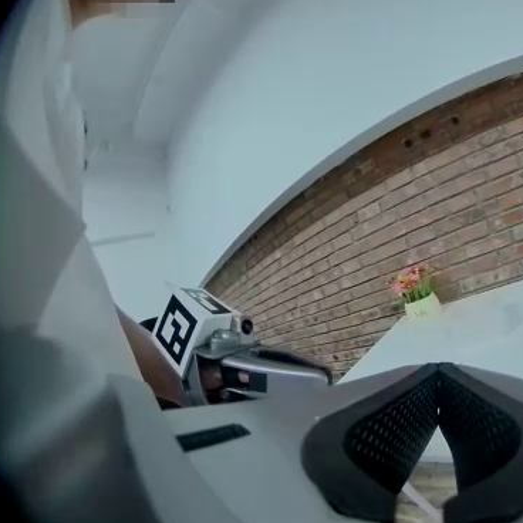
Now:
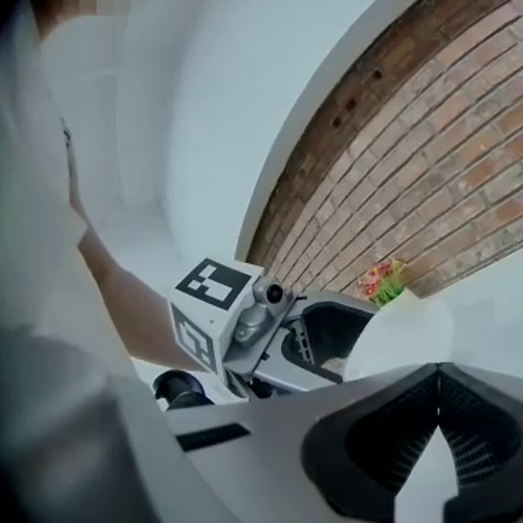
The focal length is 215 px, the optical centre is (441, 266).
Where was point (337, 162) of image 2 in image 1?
[397, 175]
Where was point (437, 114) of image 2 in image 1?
[493, 167]
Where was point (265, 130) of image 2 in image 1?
[346, 124]
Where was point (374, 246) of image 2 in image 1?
[408, 252]
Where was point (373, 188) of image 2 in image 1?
[424, 205]
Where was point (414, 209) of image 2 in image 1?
[454, 231]
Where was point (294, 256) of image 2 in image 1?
[316, 242]
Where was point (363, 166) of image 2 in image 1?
[421, 185]
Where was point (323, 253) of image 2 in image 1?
[351, 247]
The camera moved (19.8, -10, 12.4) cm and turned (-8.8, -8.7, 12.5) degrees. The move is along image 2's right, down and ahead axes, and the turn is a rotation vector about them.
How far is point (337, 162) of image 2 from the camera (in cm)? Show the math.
In image 1: (397, 175)
Lens distortion: too large to triangulate
Depth: about 62.0 cm
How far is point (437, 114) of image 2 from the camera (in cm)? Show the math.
In image 1: (493, 167)
Lens distortion: too large to triangulate
Depth: about 47.9 cm
